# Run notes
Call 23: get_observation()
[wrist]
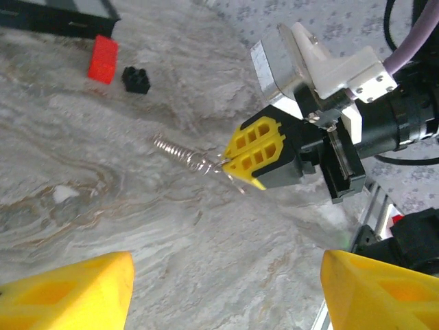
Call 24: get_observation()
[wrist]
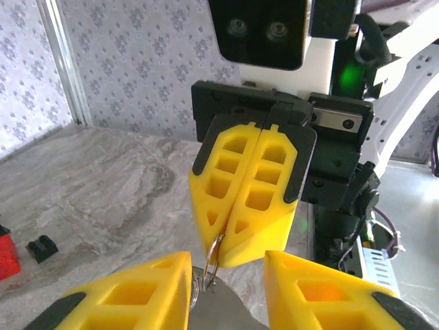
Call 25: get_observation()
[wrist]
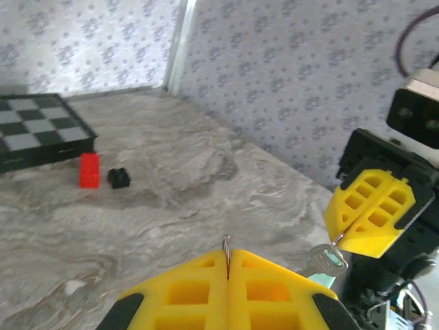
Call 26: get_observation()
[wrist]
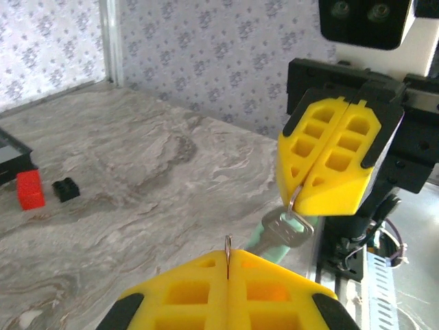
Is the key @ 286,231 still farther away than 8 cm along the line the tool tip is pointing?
nope

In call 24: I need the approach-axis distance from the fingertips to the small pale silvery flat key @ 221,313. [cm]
approximately 16.6 cm

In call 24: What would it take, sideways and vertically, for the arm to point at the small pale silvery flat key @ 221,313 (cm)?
left by 0.5 cm and down by 25.6 cm

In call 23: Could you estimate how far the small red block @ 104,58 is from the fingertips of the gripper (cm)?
approximately 35.0 cm

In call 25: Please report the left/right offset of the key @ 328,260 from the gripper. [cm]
right by 7.4 cm

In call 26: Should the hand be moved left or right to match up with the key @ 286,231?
right

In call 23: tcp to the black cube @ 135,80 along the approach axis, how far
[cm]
approximately 32.5 cm

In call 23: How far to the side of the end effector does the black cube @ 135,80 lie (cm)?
left by 12.8 cm

